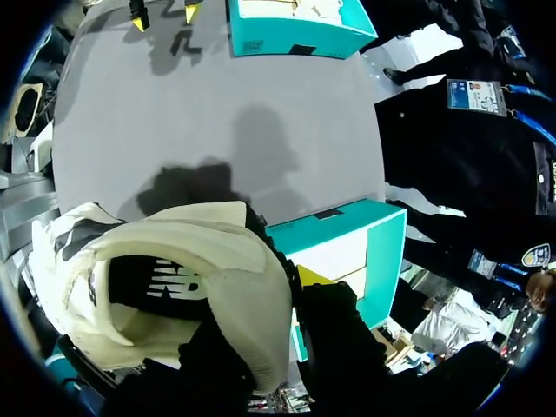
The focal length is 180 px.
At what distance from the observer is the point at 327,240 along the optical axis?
0.954 feet

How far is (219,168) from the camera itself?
1.167 ft

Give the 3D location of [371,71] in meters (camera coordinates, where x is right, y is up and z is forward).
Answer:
(0.814, 1.174, 1.236)

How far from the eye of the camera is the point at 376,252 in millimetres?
454

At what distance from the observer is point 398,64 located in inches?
50.23

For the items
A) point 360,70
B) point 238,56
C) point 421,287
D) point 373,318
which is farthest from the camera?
point 421,287

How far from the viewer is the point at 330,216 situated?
1.283 ft

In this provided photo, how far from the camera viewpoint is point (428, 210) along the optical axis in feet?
5.74

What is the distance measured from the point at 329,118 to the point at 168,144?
0.37 metres

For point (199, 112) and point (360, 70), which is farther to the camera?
point (360, 70)

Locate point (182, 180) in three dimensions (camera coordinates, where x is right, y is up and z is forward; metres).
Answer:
(-0.204, 0.041, 0.339)

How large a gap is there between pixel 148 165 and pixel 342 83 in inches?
19.66

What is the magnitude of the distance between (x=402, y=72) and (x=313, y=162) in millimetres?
1758

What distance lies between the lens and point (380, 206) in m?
0.39

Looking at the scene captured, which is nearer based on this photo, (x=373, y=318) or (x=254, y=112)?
(x=254, y=112)

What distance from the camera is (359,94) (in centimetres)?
40.4

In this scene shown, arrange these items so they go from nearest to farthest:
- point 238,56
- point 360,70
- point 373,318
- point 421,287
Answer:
1. point 238,56
2. point 360,70
3. point 373,318
4. point 421,287

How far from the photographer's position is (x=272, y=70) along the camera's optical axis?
13.37 inches

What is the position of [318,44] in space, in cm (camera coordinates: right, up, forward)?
(8.0, 34.4, 29.4)

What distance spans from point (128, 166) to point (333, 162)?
476 mm

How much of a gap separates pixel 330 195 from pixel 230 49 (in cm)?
42.6

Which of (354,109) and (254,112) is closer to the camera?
(254,112)

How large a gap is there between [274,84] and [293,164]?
0.19 metres
